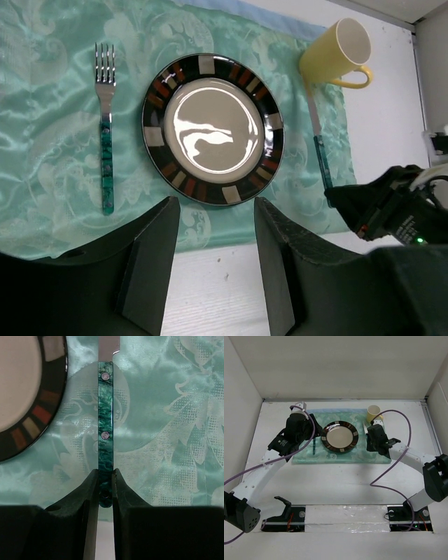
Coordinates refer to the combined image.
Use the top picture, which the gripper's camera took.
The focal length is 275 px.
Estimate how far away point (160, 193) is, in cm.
36.4
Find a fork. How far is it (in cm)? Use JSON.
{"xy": [106, 140], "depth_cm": 33.7}
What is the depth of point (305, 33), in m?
0.519
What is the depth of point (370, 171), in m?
0.557
